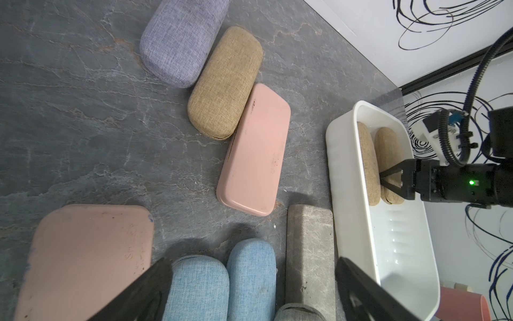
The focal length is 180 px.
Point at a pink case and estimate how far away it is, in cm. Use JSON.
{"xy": [248, 183], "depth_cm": 20.6}
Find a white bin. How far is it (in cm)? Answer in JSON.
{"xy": [383, 237], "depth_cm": 40.6}
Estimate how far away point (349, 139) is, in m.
0.293
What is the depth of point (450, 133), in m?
0.282
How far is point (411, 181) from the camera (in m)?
0.310
